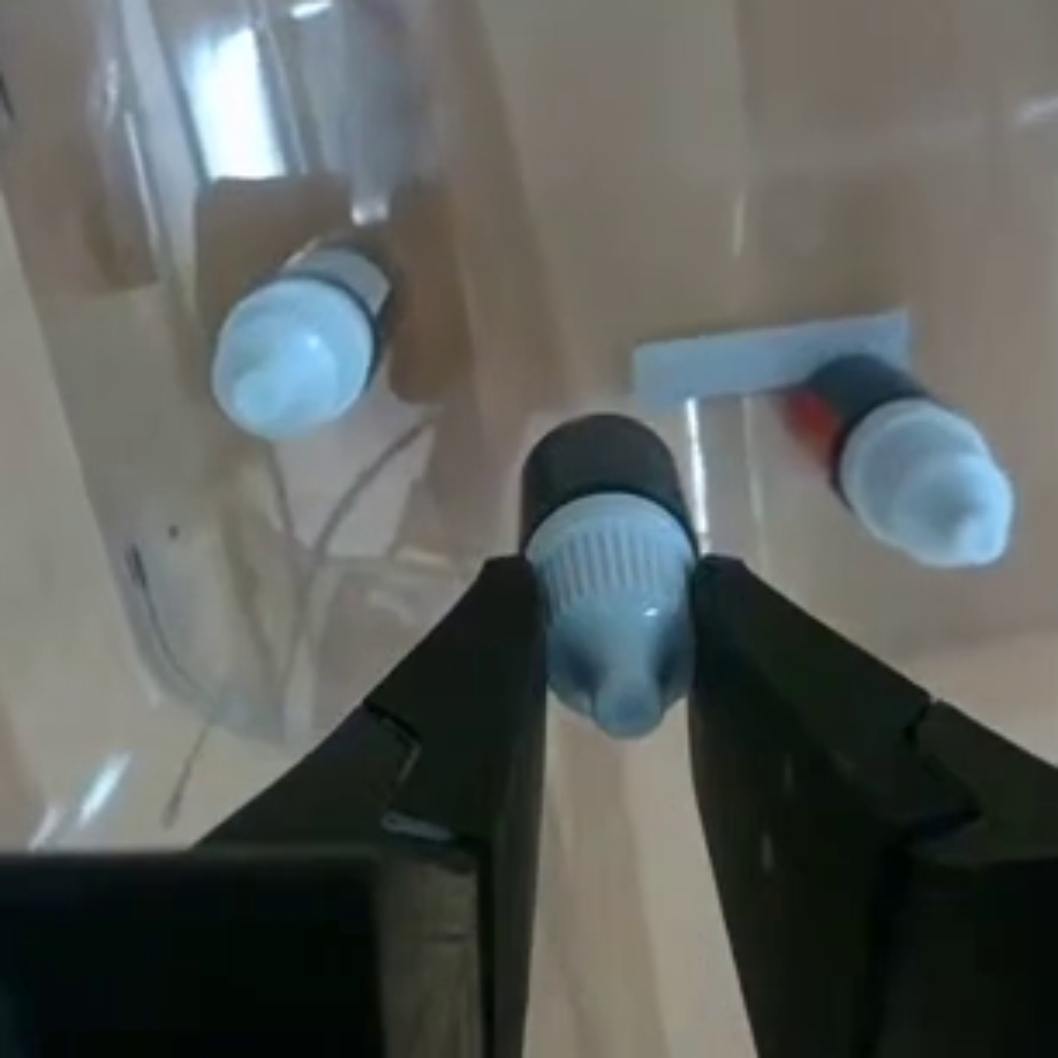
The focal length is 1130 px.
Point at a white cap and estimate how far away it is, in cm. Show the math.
Pixel: (928, 489)
Edge pixels: (847, 439), (1008, 527)
Apparent size = √((1008 - 847)² + (527 - 439)²) = 183 px
Physical size ≈ 2.3 cm
Depth = focal length × physical size / apparent size = 1130 × 2.3 / 183 = 14.2 cm
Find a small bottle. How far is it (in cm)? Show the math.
Pixel: (305, 326)
Edge pixels: (255, 292), (360, 397)
Apparent size = √((360 - 255)² + (397 - 292)²) = 148 px
Physical size ≈ 1.7 cm
Depth = focal length × physical size / apparent size = 1130 × 1.7 / 148 = 13.0 cm
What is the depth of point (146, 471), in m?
0.175
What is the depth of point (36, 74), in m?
0.157
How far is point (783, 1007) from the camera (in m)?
0.078
